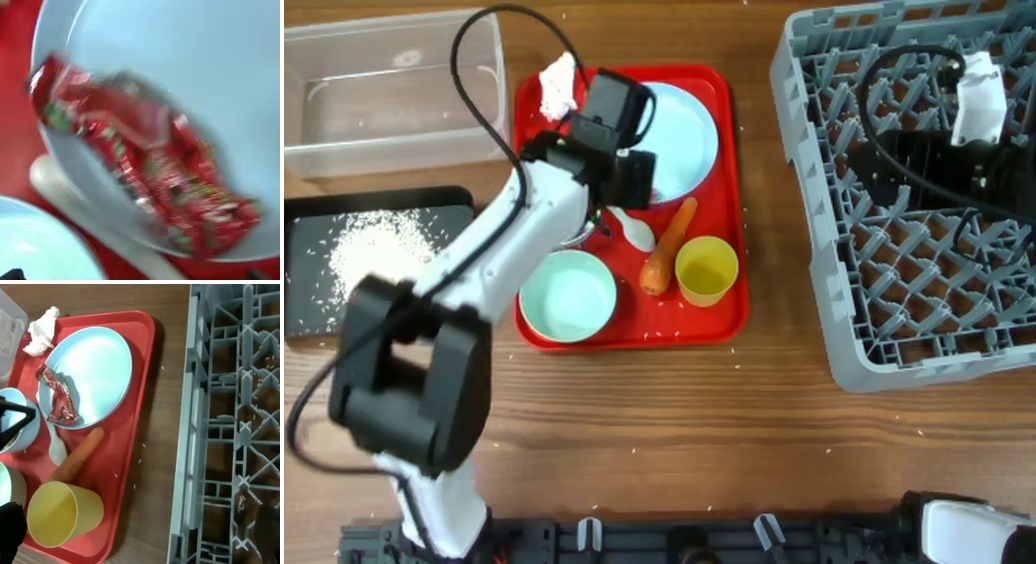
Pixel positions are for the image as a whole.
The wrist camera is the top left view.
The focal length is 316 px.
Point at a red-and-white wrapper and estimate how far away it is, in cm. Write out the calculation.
Location: (146, 159)
Edges: (47, 56), (240, 240)
Size in pixels = √((240 - 47)² + (240 - 56)²) = 267 px
True size ≈ 14.1 cm
Distance from the camera = focal length · true size / size in pixels = 316 · 14.1 / 267 = 16.7 cm
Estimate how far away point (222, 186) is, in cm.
17.2
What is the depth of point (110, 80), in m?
0.176
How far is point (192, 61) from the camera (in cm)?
18.3
